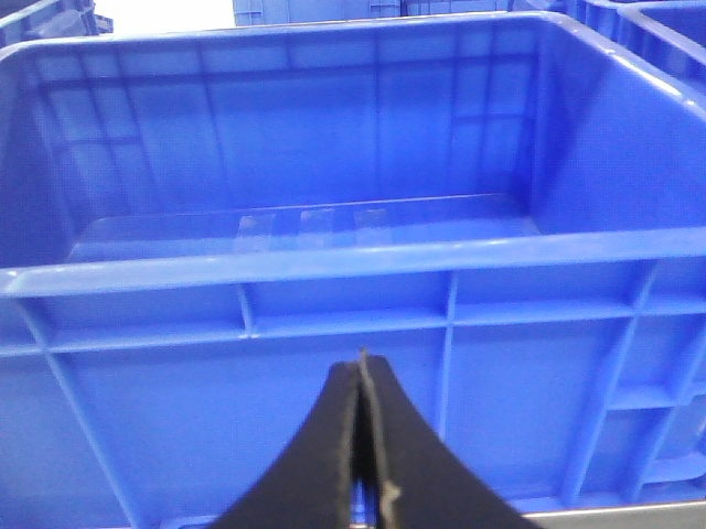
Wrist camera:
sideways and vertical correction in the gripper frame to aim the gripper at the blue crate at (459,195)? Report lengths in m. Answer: Right: 0.094m / down: 0.049m.
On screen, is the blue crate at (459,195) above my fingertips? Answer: Yes.
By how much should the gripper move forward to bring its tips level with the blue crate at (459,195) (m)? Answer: 0.363m.
